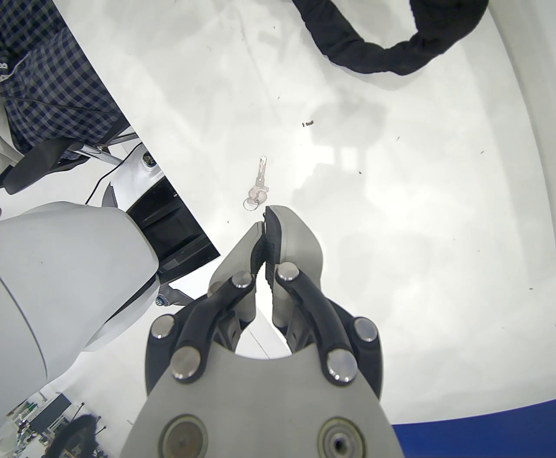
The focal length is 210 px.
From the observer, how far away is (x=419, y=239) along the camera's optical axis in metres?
0.231

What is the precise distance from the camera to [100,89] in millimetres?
392

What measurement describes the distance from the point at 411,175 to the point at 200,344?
0.242 m

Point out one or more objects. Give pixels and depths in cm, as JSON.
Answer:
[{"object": "key", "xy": [259, 181], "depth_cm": 26.8}, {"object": "lock", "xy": [373, 62], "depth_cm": 17.4}]

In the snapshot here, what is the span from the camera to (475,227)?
8.18 inches

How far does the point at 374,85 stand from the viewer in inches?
7.66

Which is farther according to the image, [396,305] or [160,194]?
[160,194]

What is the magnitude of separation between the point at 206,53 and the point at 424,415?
2.102 ft

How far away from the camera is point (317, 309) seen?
0.235 ft

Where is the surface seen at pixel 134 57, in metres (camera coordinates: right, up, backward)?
(-0.181, 0.216, -0.259)

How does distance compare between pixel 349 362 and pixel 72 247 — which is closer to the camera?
pixel 349 362

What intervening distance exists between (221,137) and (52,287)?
0.268m

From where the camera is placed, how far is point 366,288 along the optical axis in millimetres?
274

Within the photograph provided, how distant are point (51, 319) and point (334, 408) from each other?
1.059ft

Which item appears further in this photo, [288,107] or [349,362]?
[288,107]

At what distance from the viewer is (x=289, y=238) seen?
9.7 cm

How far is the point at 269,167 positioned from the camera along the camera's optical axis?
0.844 ft

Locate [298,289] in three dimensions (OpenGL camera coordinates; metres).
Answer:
(0.010, -0.026, -0.078)
